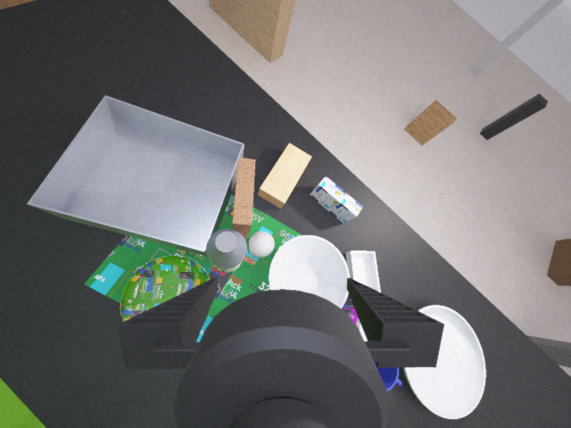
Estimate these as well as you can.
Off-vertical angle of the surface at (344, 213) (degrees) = 1
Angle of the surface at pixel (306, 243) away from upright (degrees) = 44
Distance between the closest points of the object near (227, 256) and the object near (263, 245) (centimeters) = 1.4
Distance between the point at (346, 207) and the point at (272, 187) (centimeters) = 18.0
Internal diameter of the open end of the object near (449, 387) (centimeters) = 21.5
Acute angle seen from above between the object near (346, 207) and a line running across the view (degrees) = 38
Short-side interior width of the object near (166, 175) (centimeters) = 23.9
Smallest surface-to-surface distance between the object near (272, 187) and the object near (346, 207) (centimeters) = 4.6
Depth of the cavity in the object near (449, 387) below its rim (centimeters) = 2.2
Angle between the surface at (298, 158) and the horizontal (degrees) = 0
